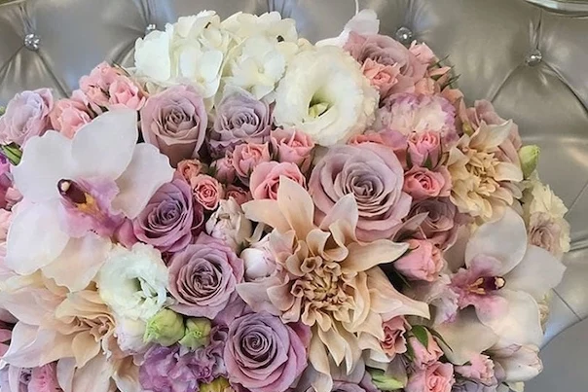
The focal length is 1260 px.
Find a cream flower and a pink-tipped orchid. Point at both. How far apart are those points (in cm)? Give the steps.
Cream flower: at (327, 279), depth ~ 77.2 cm
Pink-tipped orchid: at (80, 196), depth ~ 76.5 cm
Gap across the image ~ 15.8 cm
Depth gap = 77.2 - 76.5 = 0.7 cm
Straight-line distance = sqrt(gap across the image**2 + depth gap**2) = sqrt(15.8**2 + 0.7**2) = 15.8 cm
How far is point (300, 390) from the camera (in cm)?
81.0
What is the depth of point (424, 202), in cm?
80.5
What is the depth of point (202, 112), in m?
0.81
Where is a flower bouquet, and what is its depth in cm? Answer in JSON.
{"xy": [249, 307], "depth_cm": 78.6}
